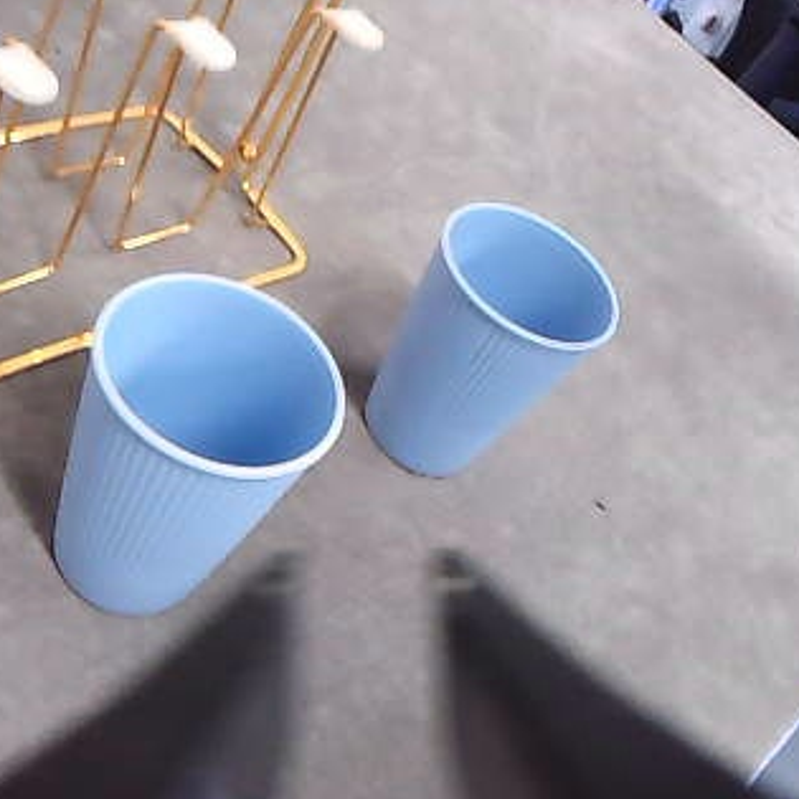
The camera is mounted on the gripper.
[INFO] the pale blue ribbed cup near [209, 407] real-world length: 4.6 inches
[INFO] camera depth of the pale blue ribbed cup near [209, 407]: 16.5 inches
